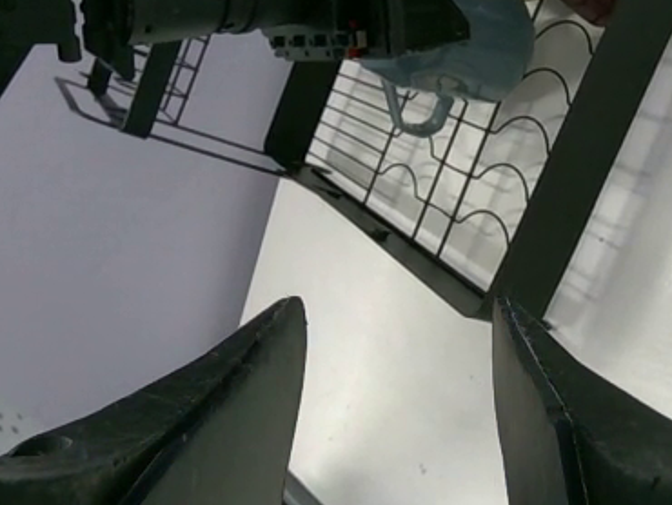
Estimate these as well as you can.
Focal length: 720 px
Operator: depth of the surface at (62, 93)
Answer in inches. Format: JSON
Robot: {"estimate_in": 30.8}
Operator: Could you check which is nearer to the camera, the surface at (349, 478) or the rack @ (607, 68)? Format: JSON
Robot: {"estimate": "rack @ (607, 68)"}
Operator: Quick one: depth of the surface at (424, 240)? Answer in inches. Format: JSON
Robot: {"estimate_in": 22.2}
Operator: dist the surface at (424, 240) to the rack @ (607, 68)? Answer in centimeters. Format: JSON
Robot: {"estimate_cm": 22.1}
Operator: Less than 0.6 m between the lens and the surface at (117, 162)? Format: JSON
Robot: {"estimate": false}
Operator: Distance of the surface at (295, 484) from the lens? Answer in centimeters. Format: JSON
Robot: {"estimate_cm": 67.4}
